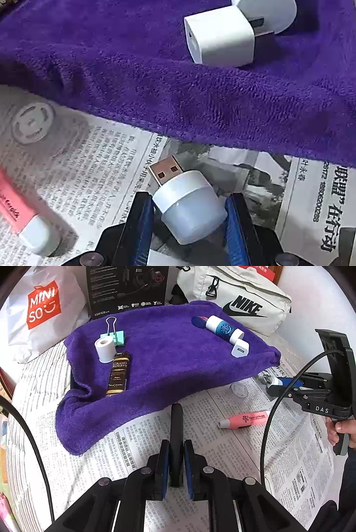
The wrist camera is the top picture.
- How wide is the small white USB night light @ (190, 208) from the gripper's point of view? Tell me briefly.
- Approximately 21 millimetres.
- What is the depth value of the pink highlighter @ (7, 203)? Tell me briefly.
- It's about 126 millimetres away.
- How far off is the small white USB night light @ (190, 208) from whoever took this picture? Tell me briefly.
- Around 108 millimetres.
